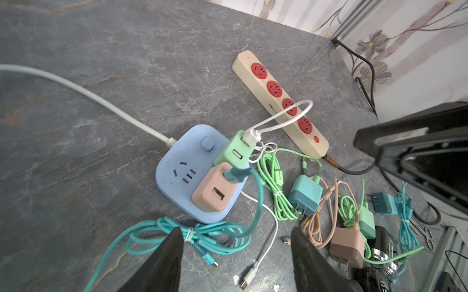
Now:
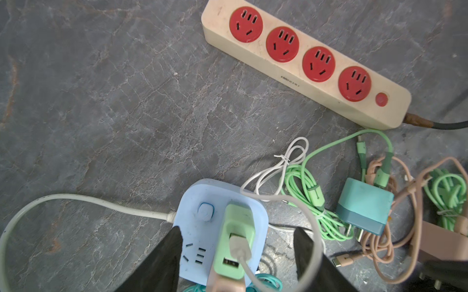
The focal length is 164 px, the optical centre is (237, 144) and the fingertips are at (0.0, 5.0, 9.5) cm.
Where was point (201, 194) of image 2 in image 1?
[208, 131]
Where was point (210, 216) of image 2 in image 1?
[210, 148]
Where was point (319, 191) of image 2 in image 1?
[281, 173]
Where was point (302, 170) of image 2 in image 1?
[273, 156]
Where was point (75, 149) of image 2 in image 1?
[105, 62]
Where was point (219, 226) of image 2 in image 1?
[216, 157]
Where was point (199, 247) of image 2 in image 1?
[191, 169]
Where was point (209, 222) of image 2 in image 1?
[207, 152]
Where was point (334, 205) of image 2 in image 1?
[287, 194]
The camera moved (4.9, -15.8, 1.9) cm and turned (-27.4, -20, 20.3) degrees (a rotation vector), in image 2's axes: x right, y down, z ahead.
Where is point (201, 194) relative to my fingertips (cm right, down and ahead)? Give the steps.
Same point in image 1: (208, 131)
Lens distortion: small
Without the rotation = (208, 131) rotated by (27.4, 20, -20.3) degrees = (247, 46)
Parallax in y = 46 - 194 = -148 px
Pixels from centre = 46 - 144 = -98 px
Depth = (focal length × move down - pixels from centre × move ahead) / parallax = (164 × (-15.8) - (-98) × 1.9) / (-148) = (-2591.2 - (-186.2)) / (-148) = -2405 / (-148) = 16.2 cm
Right of the camera ≈ -3.6 cm
Down from the camera ≈ 4.7 cm
Offset = (right, down, depth) - fingertips = (-3.6, 4.7, 16.2) - (0.0, 5.0, 9.5) = (-3.6, -0.3, 6.7) cm
Between the fingers? no
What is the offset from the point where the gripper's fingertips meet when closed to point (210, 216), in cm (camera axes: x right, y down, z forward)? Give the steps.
Same point in image 1: (210, 148)
Lens distortion: small
Without the rotation = (210, 148) rotated by (27.4, 20, -20.3) degrees = (256, 65)
Parallax in y = 65 - 216 = -151 px
Pixels from centre = 65 - 144 = -79 px
Depth = (focal length × move down - pixels from centre × move ahead) / parallax = (164 × (-15.8) - (-79) × 1.9) / (-151) = (-2591.2 - (-150.1)) / (-151) = -2441.1 / (-151) = 16.2 cm
Right of the camera ≈ -2.7 cm
Down from the camera ≈ 6.7 cm
Offset = (right, down, depth) - fingertips = (-2.7, 6.7, 16.2) - (0.0, 5.0, 9.5) = (-2.7, 1.7, 6.7) cm
Between the fingers? no
